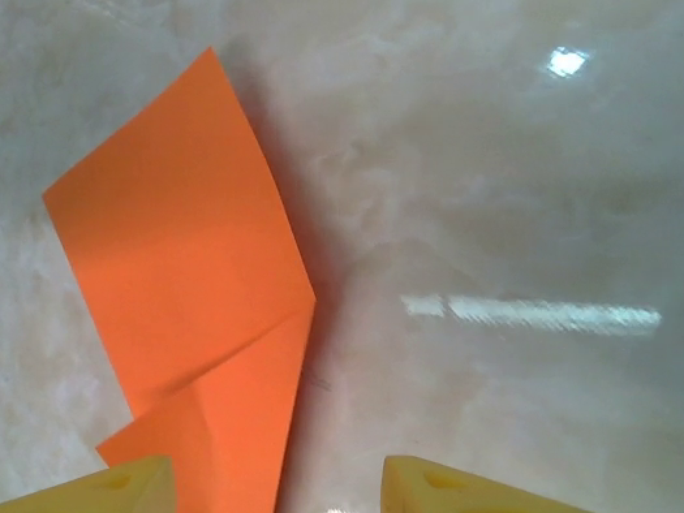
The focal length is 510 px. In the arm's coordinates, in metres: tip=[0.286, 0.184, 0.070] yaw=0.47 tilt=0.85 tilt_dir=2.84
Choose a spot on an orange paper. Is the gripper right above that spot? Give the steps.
Orange paper: pixel (170, 219)
Spot straight below the gripper: (417, 432)
Error right in the image ≈ -0.084 m
Error up in the image ≈ 0.069 m
Image right, in the arm's axes = (cos(yaw), sin(yaw)) = (cos(0.47), sin(0.47)) = (0.892, 0.453)
Image up, in the arm's axes = (-sin(yaw), cos(yaw)) = (-0.453, 0.892)
Move = error right * image right + error up * image up = -0.084 * (0.892, 0.453) + 0.069 * (-0.453, 0.892) = (-0.106, 0.023) m
Target = tip + move = (0.286, 0.184) + (-0.106, 0.023) = (0.180, 0.207) m
Length of the move = sqrt((-0.106)^2 + 0.023^2) = 0.108 m
Lined up (within 0.02 m)? 0.108 >= 0.02, so no
